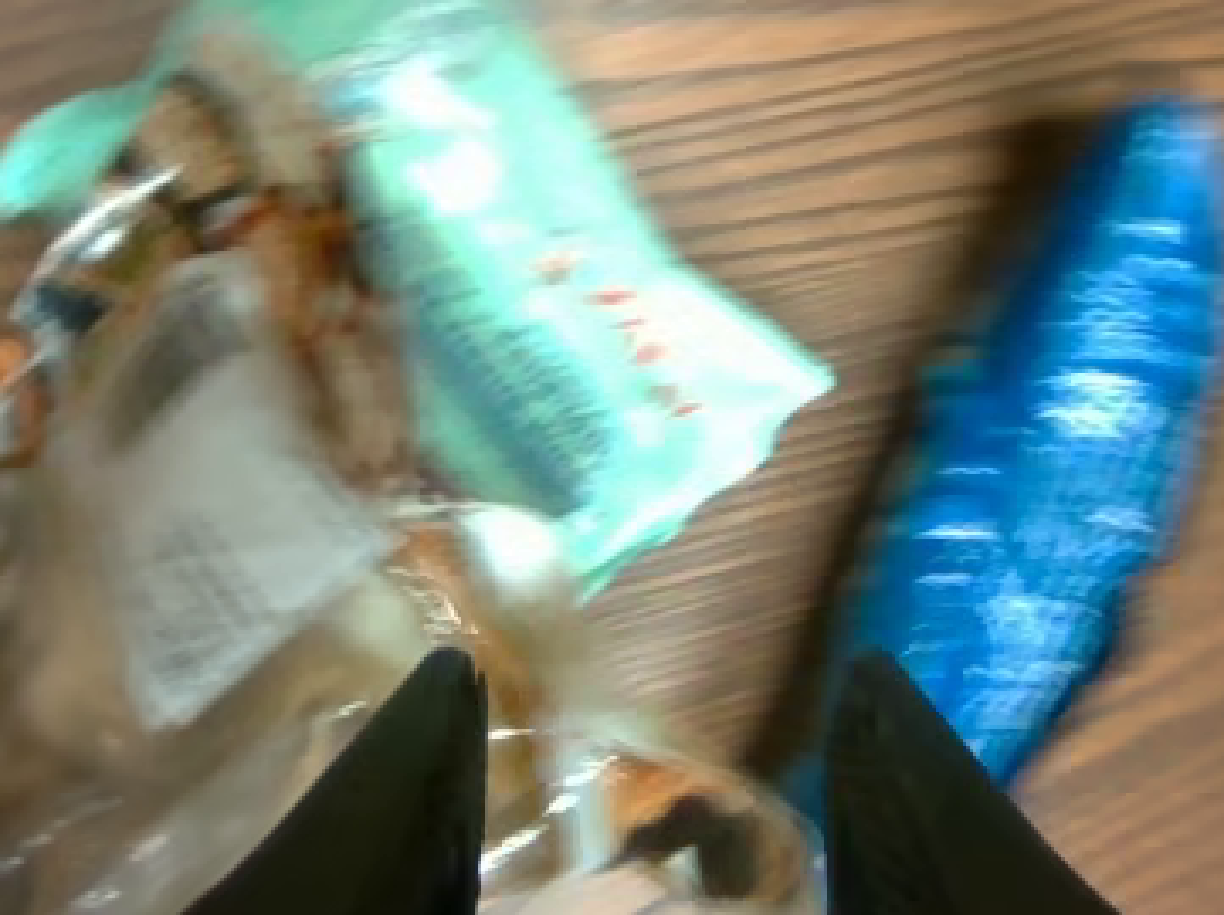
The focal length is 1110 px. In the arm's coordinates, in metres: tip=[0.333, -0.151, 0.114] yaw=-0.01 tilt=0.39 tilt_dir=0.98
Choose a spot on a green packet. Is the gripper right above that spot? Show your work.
Green packet: pixel (612, 388)
Where the gripper would land: (554, 539)
Error right in the image ≈ 0.017 m
Error up in the image ≈ 0.009 m
Image right, in the arm's axes = (cos(yaw), sin(yaw)) = (cos(-0.01), sin(-0.01)) = (1.000, -0.010)
Image up, in the arm's axes = (-sin(yaw), cos(yaw)) = (0.010, 1.000)
Move = error right × image right + error up × image up = 0.017 × (1.000, -0.010) + 0.009 × (0.010, 1.000) = (0.017, 0.009) m
Target = tip + move = (0.333, -0.151) + (0.017, 0.009) = (0.350, -0.142) m
Distance to move = √(0.017² + 0.009²) = 0.019 m
Lined up (within 0.02 m)? 0.019 < 0.02, so yes
